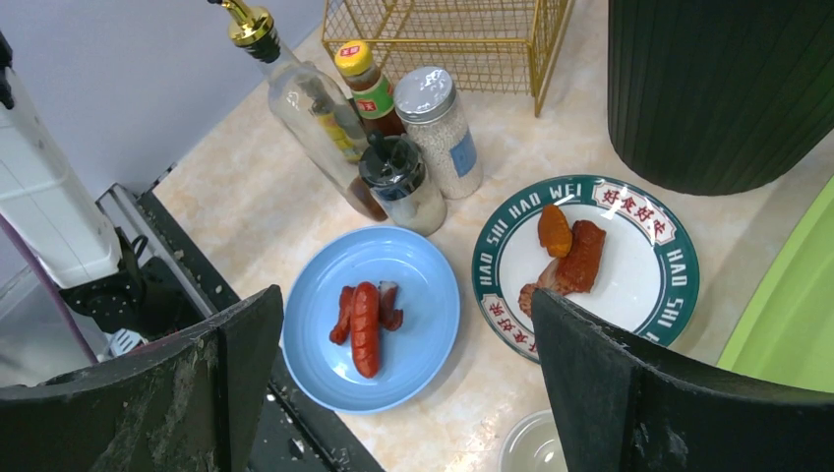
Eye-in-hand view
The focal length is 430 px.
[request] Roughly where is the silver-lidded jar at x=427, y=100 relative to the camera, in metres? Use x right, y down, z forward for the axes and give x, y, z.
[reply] 0.009, -0.122, 0.376
